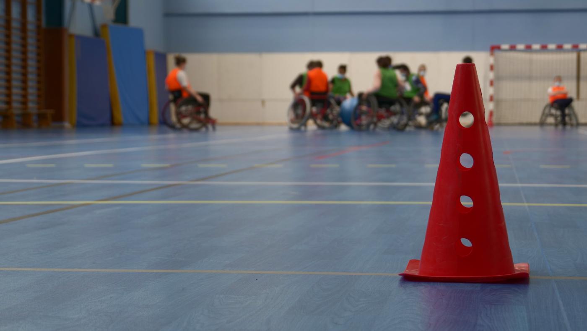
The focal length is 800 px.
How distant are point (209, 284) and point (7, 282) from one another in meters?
0.63

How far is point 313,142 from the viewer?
11.7 metres

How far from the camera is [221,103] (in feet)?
85.4

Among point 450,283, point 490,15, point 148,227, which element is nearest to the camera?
point 450,283

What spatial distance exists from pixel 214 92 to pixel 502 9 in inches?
365

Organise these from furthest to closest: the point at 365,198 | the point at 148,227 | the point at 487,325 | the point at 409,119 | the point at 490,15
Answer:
the point at 490,15
the point at 409,119
the point at 365,198
the point at 148,227
the point at 487,325

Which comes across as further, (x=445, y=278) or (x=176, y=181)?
(x=176, y=181)

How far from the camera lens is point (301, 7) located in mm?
25234

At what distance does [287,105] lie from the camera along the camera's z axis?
25.6 m

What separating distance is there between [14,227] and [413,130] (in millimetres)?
13412

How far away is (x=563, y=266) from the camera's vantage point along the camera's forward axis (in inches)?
109

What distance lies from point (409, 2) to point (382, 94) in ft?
32.0

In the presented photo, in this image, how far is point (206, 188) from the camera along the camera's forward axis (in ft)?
17.9

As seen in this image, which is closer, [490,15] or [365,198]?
[365,198]

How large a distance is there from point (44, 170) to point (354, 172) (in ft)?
8.72

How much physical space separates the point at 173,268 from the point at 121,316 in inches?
25.5

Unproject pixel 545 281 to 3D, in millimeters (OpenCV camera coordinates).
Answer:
(795, 366, 2535)

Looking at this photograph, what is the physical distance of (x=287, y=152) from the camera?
9.50 m

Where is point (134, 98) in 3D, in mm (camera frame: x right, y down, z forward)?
(-4439, -1860, 22438)

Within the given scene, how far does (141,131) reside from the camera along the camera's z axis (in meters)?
17.3

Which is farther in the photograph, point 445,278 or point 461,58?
point 461,58

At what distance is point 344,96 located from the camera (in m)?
17.5

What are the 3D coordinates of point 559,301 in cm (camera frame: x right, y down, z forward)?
(75, 38, 227)
